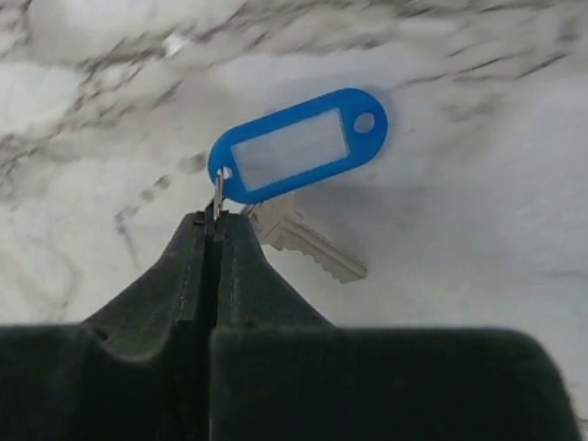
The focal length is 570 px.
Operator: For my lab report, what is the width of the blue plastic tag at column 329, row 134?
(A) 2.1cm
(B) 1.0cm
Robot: (A)
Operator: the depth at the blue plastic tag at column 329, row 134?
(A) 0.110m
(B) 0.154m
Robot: (B)
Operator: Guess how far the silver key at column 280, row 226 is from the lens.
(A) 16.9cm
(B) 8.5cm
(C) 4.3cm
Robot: (A)
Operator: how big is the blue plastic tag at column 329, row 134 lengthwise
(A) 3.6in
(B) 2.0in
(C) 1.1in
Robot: (B)
